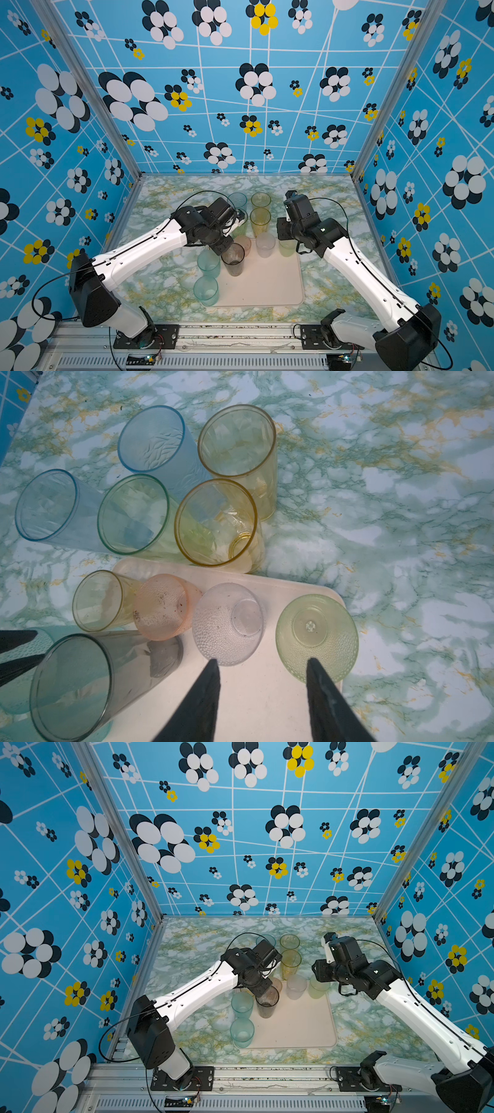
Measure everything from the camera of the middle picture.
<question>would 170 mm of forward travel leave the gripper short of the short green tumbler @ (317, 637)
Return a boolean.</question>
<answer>False</answer>
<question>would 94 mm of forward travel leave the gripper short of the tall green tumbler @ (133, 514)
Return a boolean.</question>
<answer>True</answer>
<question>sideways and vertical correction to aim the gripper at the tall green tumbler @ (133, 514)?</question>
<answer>Left by 150 mm, up by 13 mm.</answer>
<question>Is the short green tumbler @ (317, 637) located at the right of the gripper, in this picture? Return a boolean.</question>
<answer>True</answer>
